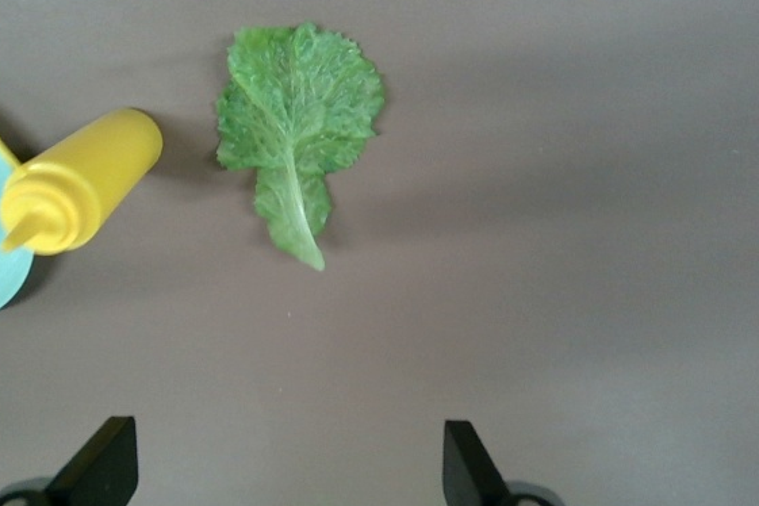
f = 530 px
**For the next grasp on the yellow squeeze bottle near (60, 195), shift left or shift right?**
Looks like left.

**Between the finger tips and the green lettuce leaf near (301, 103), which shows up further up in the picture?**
In the picture, the green lettuce leaf near (301, 103) appears further up.

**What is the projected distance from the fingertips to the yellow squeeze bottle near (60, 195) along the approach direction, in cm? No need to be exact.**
9 cm more.

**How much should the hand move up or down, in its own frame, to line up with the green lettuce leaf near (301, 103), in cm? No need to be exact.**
The TCP, moving up or down in the gripper's frame to center on the green lettuce leaf near (301, 103), needs to go 13 cm up.

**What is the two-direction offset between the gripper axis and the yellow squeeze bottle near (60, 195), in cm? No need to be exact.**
Move the gripper 12 cm left and 7 cm up.

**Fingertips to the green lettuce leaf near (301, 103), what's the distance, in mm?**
The gap is 254 mm.

